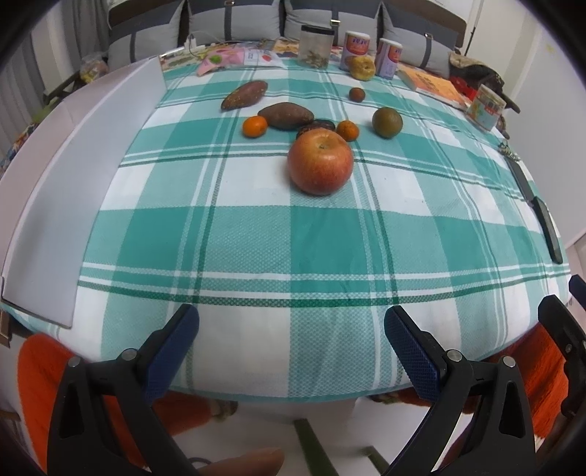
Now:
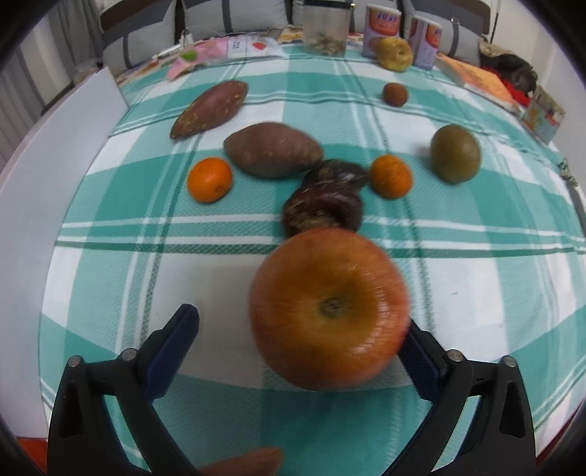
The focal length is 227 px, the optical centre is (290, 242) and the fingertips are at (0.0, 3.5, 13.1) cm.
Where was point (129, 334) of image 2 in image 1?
[204, 194]
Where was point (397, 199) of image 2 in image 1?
[351, 141]
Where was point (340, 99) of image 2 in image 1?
[322, 96]
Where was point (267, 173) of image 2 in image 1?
[284, 126]
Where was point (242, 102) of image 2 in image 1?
[263, 94]
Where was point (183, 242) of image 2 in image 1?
[240, 153]
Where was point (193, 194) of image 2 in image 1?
[245, 133]
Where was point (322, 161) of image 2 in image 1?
[313, 120]
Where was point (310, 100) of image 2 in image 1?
[304, 96]
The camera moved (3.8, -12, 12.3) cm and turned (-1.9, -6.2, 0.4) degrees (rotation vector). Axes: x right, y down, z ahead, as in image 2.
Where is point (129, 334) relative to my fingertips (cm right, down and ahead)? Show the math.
Match in image 1: (204, 194)
Lens distortion: too large to triangulate
Estimated depth ~ 11.2 cm
Right of the camera ~ -10.5 cm
Down from the camera ~ 6.0 cm
Offset = (right, down, depth) - fingertips = (-10.5, 6.0, 11.2) - (0.0, 3.5, 13.1) = (-10.5, 2.5, -1.9) cm
Between the fingers? no
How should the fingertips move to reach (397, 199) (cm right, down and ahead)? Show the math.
Match in image 1: (351, 141)
Lens distortion: too large to triangulate
Estimated depth ~ 14.8 cm
Right of the camera ~ 7.7 cm
Down from the camera ~ -3.1 cm
Offset = (right, down, depth) - fingertips = (7.7, -3.1, 14.8) - (0.0, 3.5, 13.1) = (7.7, -6.6, 1.7) cm
Between the fingers? no
